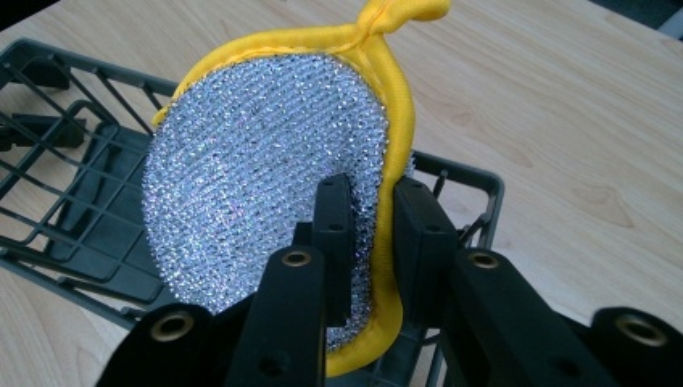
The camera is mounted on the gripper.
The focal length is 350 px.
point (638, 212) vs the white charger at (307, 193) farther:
No white charger in view
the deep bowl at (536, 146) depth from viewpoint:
Not in the image
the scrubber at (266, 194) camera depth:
10.3 centimetres
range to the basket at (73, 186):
19.6 centimetres
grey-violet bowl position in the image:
Grey-violet bowl not visible
